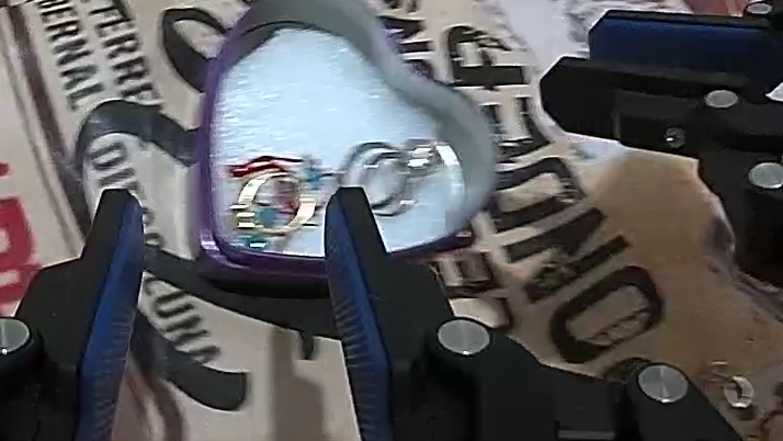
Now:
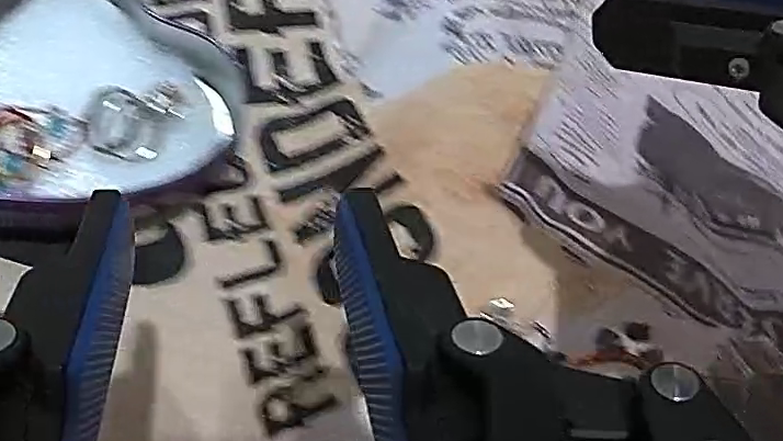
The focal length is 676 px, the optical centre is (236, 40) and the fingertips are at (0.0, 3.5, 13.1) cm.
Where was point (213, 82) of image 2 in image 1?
[450, 138]
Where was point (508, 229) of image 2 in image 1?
[712, 291]
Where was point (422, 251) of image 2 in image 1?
[654, 311]
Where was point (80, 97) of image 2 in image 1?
[337, 148]
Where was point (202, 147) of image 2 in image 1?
[448, 204]
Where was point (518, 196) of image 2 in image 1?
[716, 259]
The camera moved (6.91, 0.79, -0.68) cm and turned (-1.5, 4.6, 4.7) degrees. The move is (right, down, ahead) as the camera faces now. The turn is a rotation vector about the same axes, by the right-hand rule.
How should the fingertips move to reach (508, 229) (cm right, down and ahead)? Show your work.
Match in image 1: (712, 291)
Lens distortion: too large to triangulate
Depth ≈ 20.4 cm
Right of the camera ≈ 9.0 cm
Down from the camera ≈ 6.3 cm
From the fingertips = (right, down, depth) - fingertips = (9.0, 6.3, 20.4) - (0.0, 3.5, 13.1) = (9.0, 2.8, 7.3) cm
Between the fingers? no
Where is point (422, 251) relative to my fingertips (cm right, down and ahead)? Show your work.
Match in image 1: (654, 311)
Lens distortion: too large to triangulate
Depth ≈ 19.4 cm
Right of the camera ≈ 5.7 cm
Down from the camera ≈ 6.5 cm
From the fingertips = (right, down, depth) - fingertips = (5.7, 6.5, 19.4) - (0.0, 3.5, 13.1) = (5.7, 3.0, 6.3) cm
Between the fingers? no
